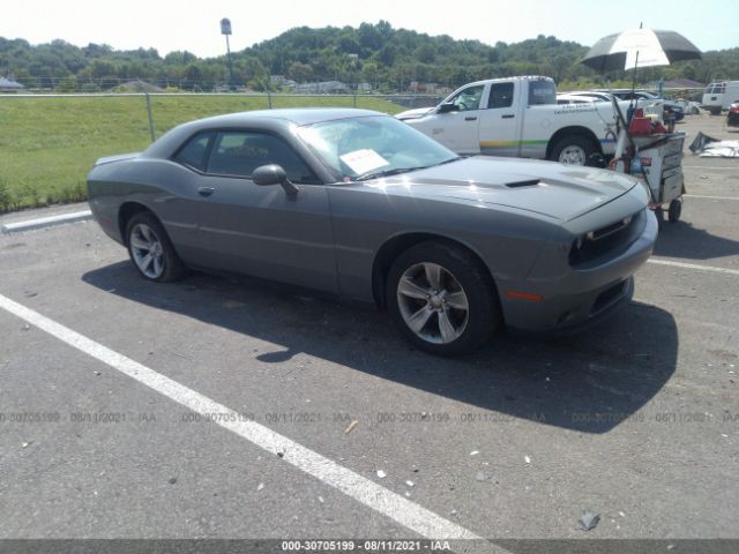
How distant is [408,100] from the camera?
83.6ft

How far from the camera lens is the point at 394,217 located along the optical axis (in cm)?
367

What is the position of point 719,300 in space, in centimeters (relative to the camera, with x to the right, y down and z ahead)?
(275, 19, 452)

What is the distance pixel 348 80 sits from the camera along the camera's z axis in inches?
1462

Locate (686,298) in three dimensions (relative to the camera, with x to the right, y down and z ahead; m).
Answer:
(2.53, 0.17, 4.60)

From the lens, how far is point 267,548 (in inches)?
89.1

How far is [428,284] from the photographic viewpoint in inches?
146

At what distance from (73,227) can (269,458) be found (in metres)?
6.27

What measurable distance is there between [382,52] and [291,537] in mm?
63584

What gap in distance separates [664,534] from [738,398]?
1.30m

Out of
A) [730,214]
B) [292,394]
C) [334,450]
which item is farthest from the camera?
[730,214]

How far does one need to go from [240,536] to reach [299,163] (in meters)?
2.63

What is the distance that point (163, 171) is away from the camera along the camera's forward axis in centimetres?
507

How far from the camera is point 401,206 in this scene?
12.0ft

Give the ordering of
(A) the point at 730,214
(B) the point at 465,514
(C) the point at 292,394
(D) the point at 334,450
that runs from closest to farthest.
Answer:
(B) the point at 465,514 → (D) the point at 334,450 → (C) the point at 292,394 → (A) the point at 730,214

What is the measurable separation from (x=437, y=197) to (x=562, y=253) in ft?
2.83

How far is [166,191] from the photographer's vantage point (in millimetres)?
5004

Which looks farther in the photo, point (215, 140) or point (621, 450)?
point (215, 140)

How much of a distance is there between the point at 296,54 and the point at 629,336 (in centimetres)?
5569

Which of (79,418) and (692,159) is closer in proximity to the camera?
(79,418)

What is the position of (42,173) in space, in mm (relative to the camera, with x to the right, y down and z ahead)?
(-6590, -2080, 11625)

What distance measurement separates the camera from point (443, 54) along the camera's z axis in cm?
4672

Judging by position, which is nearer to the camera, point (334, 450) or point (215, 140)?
point (334, 450)
